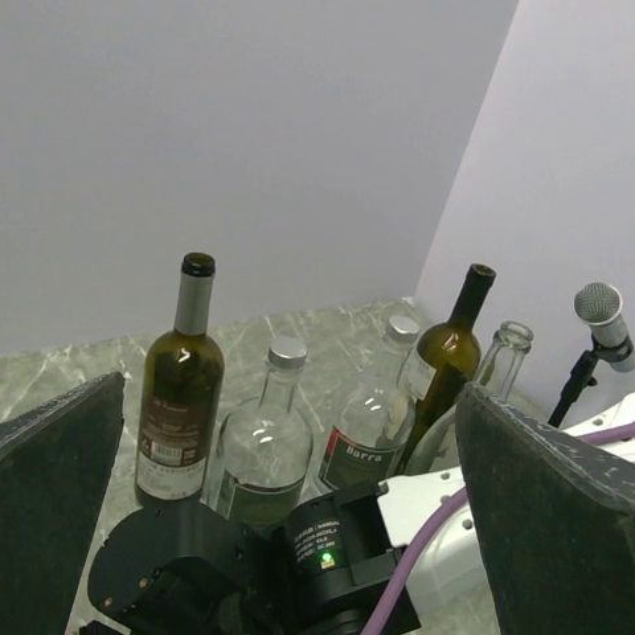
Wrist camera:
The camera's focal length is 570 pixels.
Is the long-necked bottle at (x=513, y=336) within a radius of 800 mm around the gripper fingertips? Yep
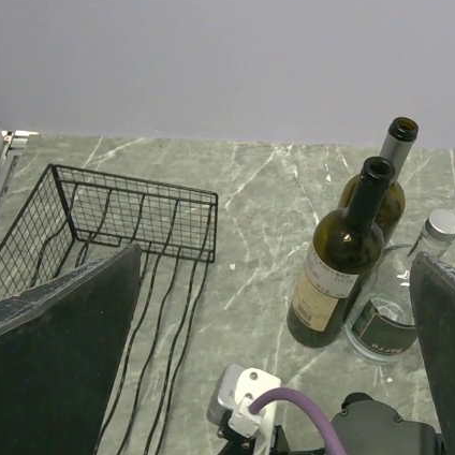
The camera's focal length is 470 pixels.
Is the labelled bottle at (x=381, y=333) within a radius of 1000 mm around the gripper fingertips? Yep
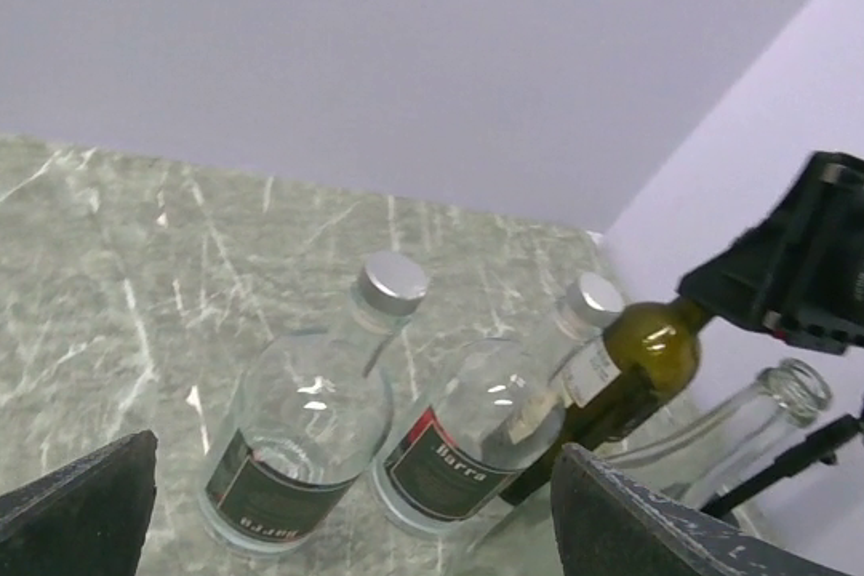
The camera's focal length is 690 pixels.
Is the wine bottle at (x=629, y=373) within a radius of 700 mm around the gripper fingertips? Yep
